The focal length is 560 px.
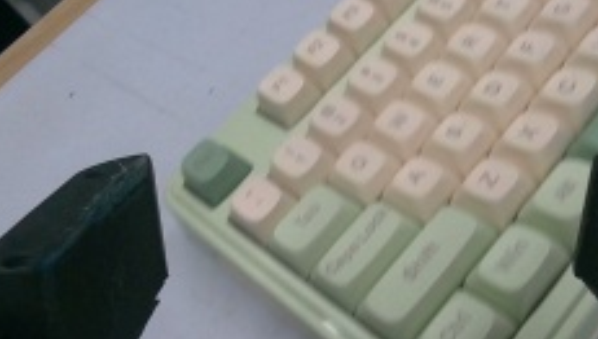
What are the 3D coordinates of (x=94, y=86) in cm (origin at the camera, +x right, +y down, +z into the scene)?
(-11.6, -4.7, 33.8)

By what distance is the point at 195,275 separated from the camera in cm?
21.5

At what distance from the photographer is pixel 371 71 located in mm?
191

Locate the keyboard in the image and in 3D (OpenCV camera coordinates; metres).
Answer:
(467, 109), at (0.052, -0.018, 0.172)

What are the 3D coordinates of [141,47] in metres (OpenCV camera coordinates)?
(-0.091, -0.070, 0.342)

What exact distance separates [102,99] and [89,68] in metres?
0.04

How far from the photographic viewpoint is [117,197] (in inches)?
3.54

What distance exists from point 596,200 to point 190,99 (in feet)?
0.74

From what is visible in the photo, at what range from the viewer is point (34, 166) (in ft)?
1.02

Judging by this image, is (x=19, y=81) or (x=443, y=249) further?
(x=19, y=81)

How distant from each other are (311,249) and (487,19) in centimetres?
9.8

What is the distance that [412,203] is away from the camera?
15.7 cm

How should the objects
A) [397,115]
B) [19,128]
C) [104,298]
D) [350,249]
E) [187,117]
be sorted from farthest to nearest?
[19,128] → [187,117] → [397,115] → [350,249] → [104,298]

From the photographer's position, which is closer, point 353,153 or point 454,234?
point 454,234

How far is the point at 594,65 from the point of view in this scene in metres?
0.16

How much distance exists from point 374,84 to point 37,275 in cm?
13.7

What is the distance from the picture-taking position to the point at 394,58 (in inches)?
7.58

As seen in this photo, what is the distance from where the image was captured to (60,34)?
1.303 ft
